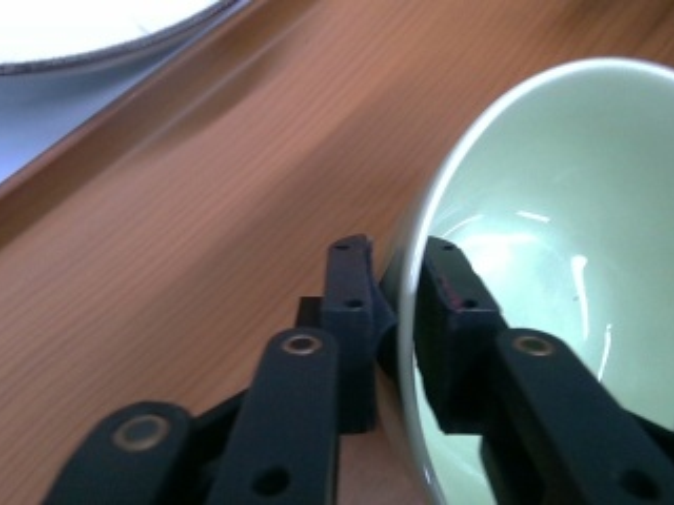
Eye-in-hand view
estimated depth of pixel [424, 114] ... 0.219 meters
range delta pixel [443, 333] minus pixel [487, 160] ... -0.086 meters
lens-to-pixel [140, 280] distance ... 0.167 meters
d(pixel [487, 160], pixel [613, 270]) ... 0.076 meters
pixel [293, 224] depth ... 0.185 meters
